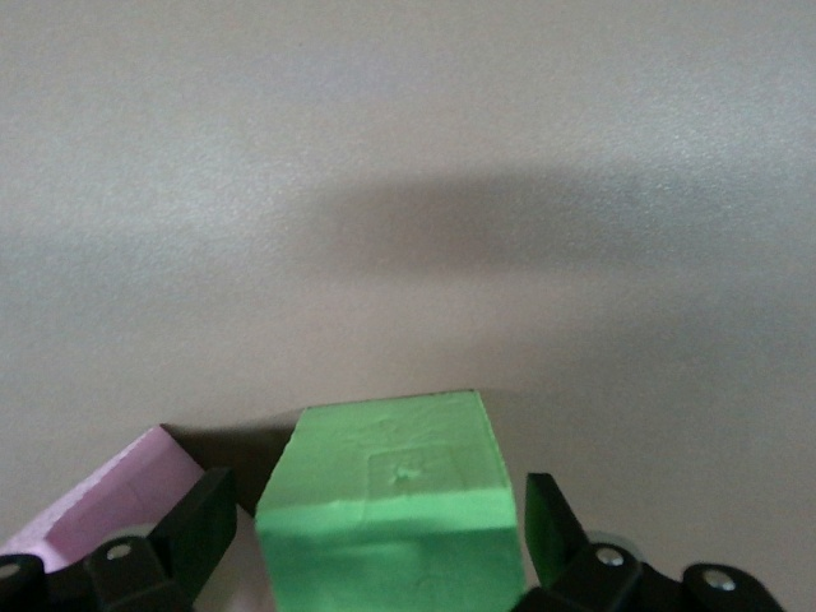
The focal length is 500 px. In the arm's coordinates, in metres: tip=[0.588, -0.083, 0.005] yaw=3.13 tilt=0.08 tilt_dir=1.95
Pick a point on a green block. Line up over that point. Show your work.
Green block: at (397, 497)
Where the gripper would land: (381, 498)
Error right in the picture: about 0.006 m
Error up in the picture: about 0.028 m
Picture right, in the arm's axes = (cos(yaw), sin(yaw)) = (cos(3.13), sin(3.13)) = (-1.000, 0.012)
Picture up, in the arm's axes = (-sin(yaw), cos(yaw)) = (-0.012, -1.000)
Move = error right * picture right + error up * picture up = 0.006 * (-1.000, 0.012) + 0.028 * (-0.012, -1.000) = (-0.006, -0.028) m
New position = tip + move = (0.588, -0.083) + (-0.006, -0.028) = (0.582, -0.111) m
Distance to move = sqrt((-0.006)^2 + (-0.028)^2) = 0.029 m
Lined up already (within 0.02 m)? 0.029 >= 0.02, so no
